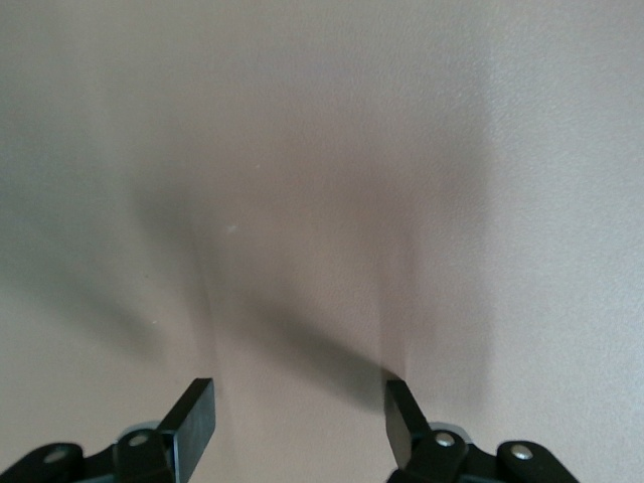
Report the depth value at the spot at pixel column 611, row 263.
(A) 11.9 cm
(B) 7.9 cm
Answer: A
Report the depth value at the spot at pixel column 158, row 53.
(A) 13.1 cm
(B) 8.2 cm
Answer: A
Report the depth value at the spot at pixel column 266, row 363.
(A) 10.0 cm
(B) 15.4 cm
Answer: B
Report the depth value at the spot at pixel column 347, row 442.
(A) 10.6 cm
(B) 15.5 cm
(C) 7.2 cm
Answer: B
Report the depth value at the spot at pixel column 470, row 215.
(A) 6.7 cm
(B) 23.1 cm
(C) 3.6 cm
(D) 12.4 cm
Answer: D
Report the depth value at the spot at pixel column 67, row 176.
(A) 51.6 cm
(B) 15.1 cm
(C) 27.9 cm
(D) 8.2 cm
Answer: B
